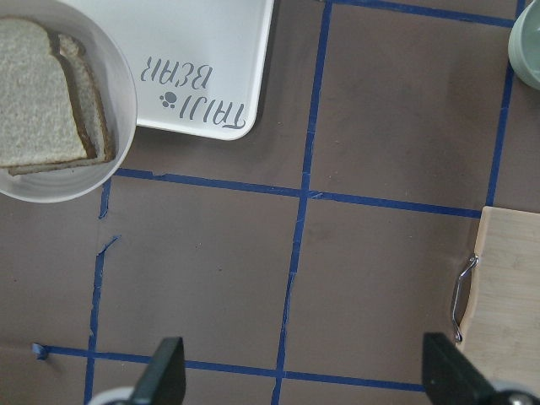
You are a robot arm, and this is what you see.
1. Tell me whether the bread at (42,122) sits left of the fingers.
Yep
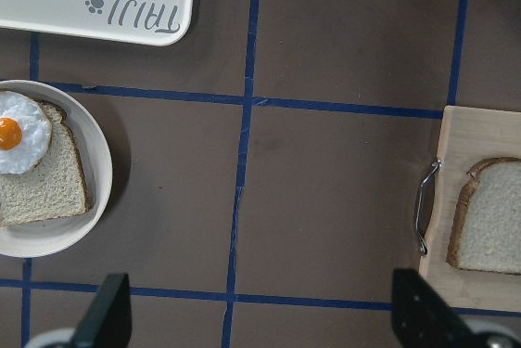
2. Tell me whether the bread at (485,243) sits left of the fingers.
Nope
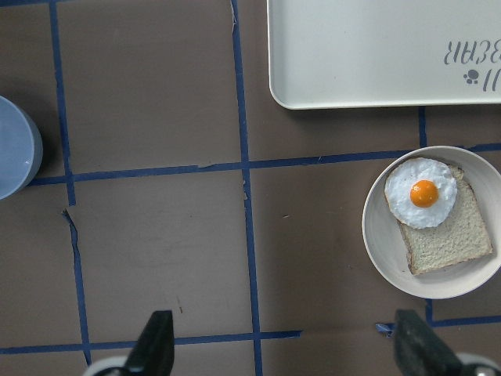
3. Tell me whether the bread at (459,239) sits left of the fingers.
Nope
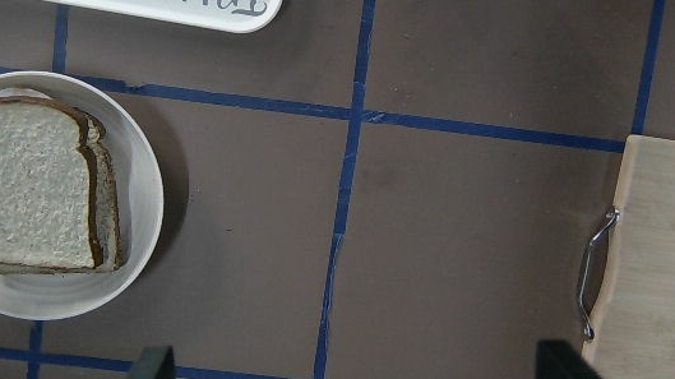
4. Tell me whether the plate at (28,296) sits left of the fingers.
Yep
